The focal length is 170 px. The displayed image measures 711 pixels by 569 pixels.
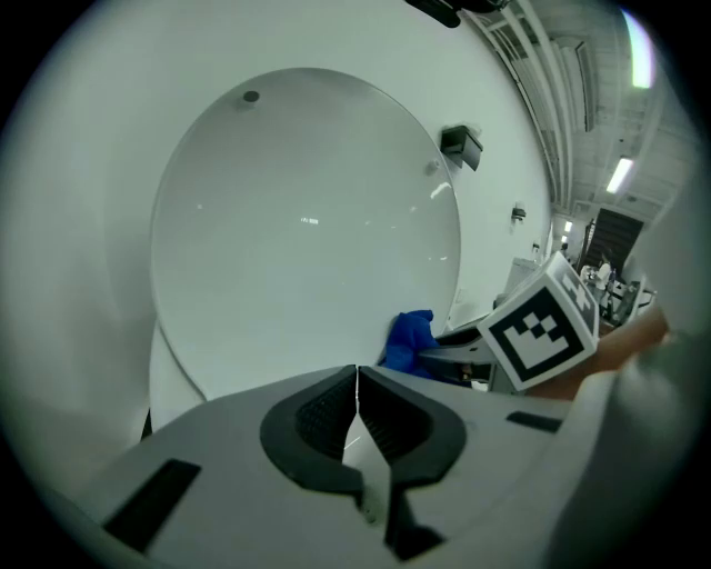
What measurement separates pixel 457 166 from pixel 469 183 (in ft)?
0.446

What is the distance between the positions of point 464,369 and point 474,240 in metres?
0.969

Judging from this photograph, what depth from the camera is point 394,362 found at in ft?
0.703

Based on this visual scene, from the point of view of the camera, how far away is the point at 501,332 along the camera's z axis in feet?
0.314

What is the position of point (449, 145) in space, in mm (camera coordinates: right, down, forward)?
(372, -555, 504)

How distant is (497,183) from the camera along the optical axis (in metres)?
0.801

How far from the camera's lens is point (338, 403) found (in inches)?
3.13

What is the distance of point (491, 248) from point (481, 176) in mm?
531

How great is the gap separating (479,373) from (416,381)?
110 millimetres

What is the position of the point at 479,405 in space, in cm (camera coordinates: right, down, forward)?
(5.0, 4.9, 5.0)

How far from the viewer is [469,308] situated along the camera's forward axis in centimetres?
111.7

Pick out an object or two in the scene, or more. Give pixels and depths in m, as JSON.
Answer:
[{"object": "cloth", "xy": [410, 339], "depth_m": 0.219}]

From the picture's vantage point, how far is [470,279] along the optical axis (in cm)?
97.0

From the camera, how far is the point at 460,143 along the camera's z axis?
466 mm

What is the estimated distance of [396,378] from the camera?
8.7 centimetres
